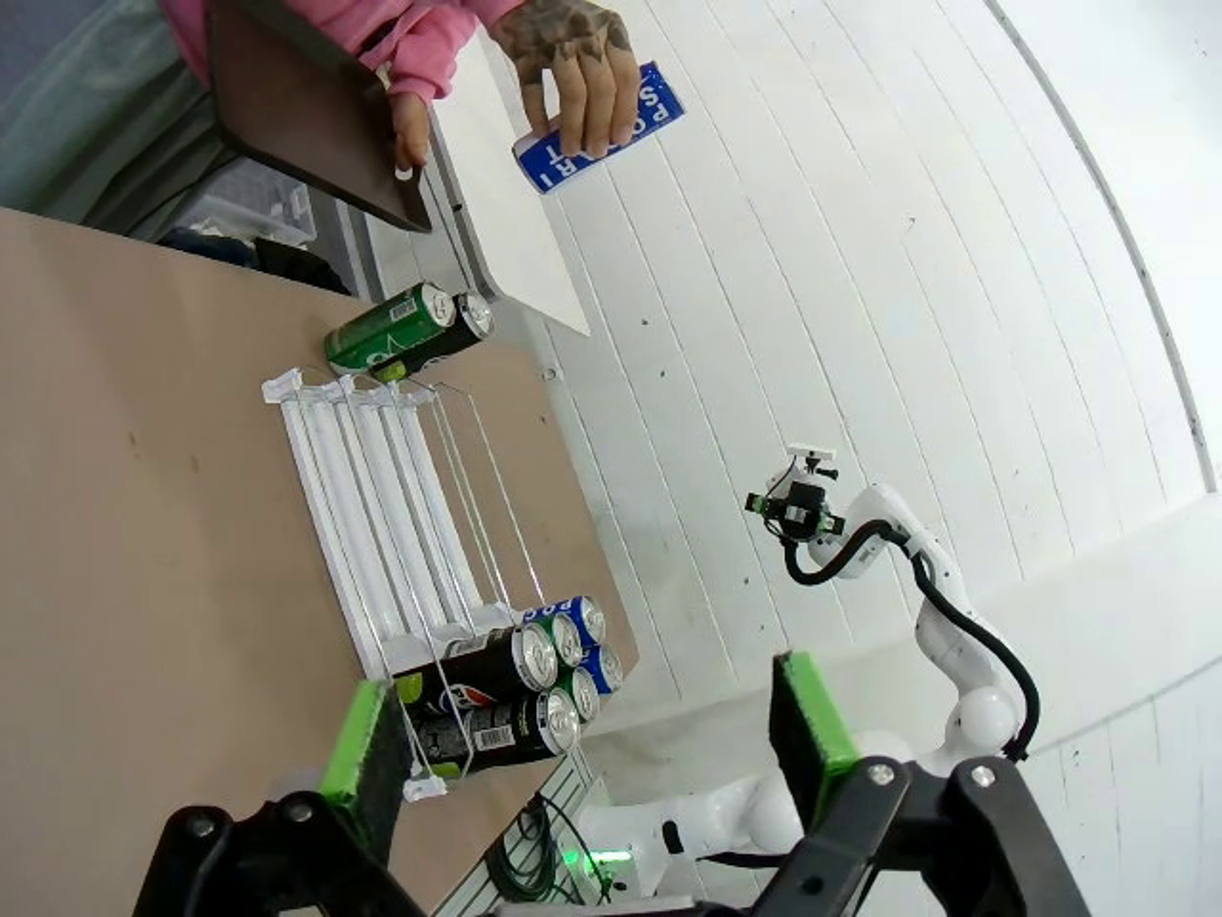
Measured from the camera, the can seen at (413, 316) is 0.606 m away.
A gripper closing on the can seen at (413, 316) needs an opening of about 0.050 m.
